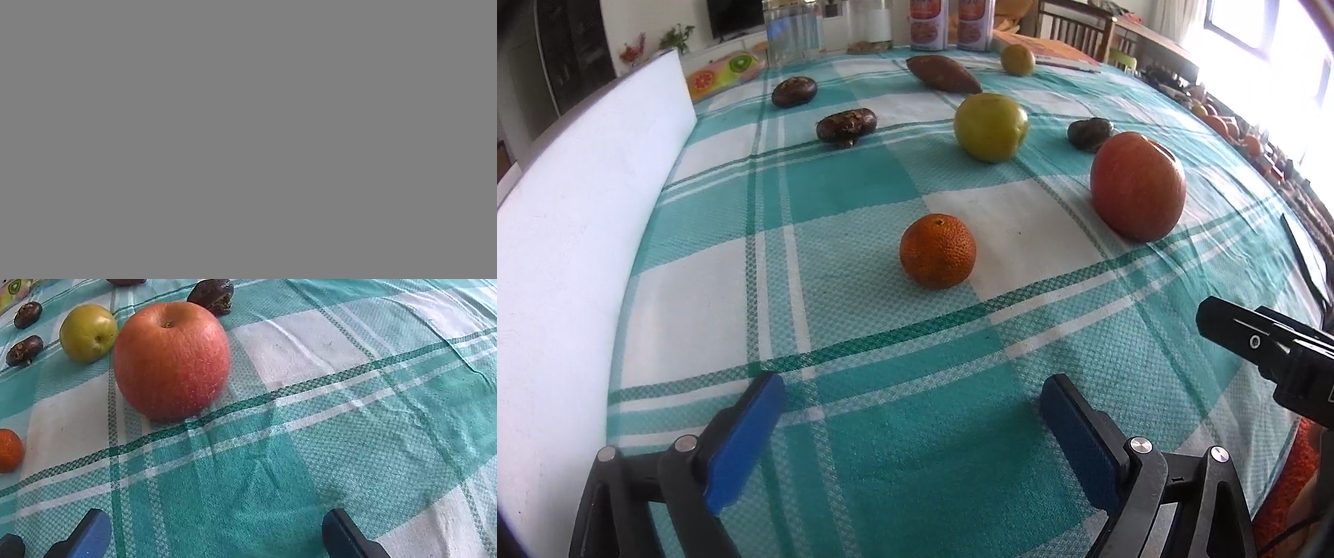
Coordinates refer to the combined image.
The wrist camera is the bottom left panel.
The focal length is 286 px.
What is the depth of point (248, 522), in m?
0.124
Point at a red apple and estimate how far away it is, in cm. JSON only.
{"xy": [171, 360], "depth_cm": 13.2}
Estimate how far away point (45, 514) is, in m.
0.143
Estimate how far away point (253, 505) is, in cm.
12.8
